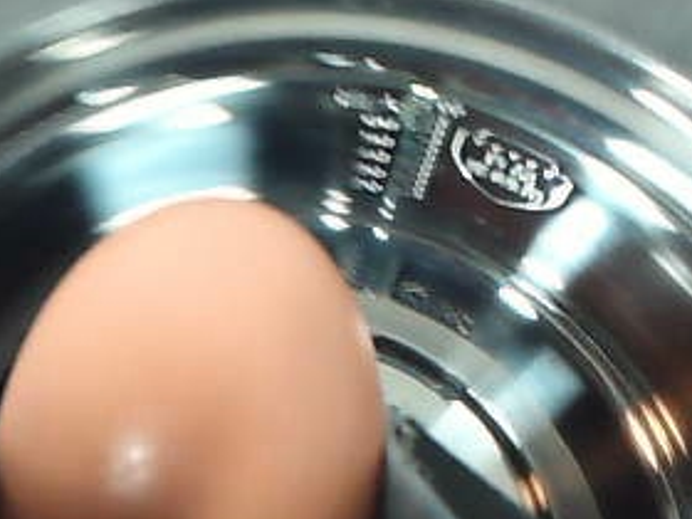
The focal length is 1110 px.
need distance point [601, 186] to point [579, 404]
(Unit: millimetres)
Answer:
78 millimetres
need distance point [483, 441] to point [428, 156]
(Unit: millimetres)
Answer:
102 millimetres
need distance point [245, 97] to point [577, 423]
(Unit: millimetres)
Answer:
126 millimetres
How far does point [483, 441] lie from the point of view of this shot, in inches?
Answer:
12.4 inches
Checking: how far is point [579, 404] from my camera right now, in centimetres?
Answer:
29.3 centimetres
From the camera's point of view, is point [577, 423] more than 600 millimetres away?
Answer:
no
